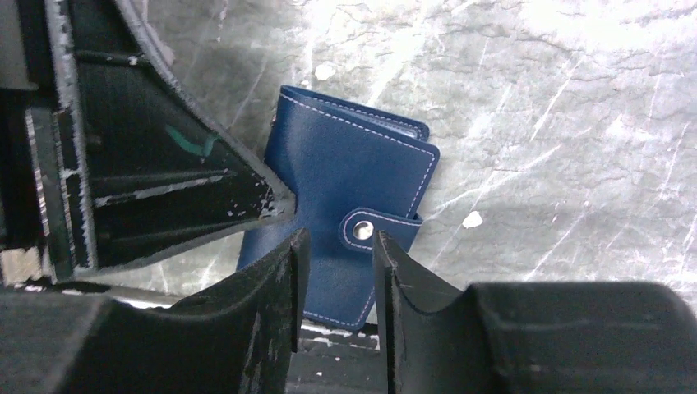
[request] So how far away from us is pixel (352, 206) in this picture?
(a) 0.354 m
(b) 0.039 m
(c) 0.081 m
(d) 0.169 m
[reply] d
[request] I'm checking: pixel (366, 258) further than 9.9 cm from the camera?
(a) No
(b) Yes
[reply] b
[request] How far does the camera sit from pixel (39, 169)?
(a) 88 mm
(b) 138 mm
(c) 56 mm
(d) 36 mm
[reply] a
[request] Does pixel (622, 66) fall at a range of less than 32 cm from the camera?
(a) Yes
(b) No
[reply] a
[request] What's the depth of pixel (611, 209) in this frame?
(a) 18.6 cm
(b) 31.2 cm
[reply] a
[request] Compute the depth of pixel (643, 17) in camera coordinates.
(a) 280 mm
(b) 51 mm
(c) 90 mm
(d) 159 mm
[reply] d
